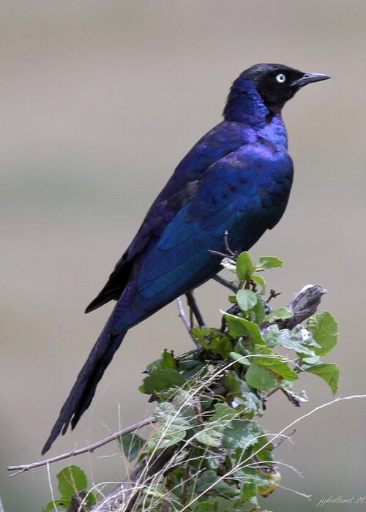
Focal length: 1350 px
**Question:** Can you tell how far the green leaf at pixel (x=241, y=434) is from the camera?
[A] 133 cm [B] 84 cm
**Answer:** B

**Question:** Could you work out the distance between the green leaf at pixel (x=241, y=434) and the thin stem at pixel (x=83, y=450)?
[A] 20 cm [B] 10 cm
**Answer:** B

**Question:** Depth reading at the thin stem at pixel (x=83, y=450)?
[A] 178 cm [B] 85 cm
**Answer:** B

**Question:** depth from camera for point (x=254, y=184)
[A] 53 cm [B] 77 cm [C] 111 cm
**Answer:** C

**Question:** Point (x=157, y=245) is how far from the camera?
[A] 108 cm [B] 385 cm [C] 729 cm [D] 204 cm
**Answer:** A

